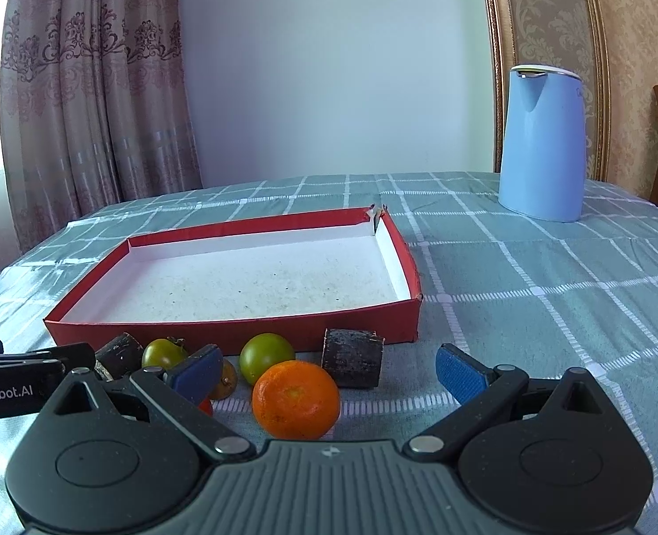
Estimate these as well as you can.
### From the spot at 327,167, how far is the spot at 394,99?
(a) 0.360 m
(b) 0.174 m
(a) 0.360 m

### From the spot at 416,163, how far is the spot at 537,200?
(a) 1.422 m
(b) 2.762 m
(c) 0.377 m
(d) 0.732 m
(d) 0.732 m

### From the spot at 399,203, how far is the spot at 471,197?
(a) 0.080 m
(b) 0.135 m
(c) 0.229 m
(b) 0.135 m

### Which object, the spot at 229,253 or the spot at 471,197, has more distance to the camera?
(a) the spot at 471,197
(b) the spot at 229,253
(a) the spot at 471,197

